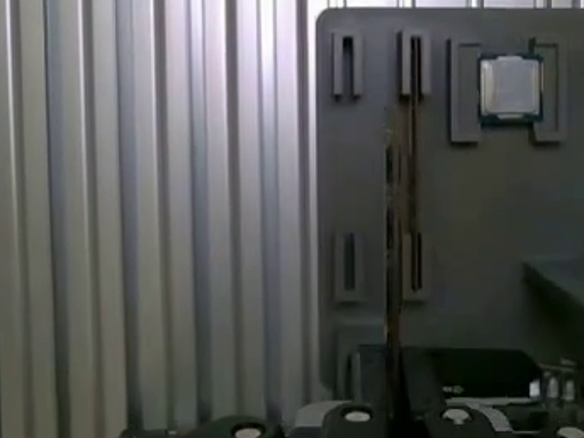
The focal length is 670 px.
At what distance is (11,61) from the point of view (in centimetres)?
37.2

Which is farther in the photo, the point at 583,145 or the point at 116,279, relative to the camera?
the point at 116,279

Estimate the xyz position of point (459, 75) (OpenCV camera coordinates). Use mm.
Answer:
(90, -77, 352)

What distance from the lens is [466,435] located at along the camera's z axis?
10.8 centimetres

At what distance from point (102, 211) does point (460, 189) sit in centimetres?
19.9

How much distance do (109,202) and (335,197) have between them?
125 mm

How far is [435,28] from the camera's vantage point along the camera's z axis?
35.6 cm

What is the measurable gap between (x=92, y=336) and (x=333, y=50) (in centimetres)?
20.9

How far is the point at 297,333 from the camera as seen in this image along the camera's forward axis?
0.388 m

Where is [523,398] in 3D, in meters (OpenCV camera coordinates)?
(0.107, 0.083, 0.310)

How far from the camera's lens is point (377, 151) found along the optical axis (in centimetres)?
36.6

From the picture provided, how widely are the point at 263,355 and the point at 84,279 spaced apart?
0.109 meters

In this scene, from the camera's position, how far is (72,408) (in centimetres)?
39.8

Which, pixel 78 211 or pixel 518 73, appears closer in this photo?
pixel 518 73

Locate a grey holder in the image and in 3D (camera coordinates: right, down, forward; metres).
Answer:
(479, 236), at (0.105, 0.010, 0.372)

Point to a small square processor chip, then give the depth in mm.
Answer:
[511,89], 348 mm

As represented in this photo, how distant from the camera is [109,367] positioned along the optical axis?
1.294 ft

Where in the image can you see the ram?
(394, 192)

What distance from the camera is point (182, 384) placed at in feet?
1.295
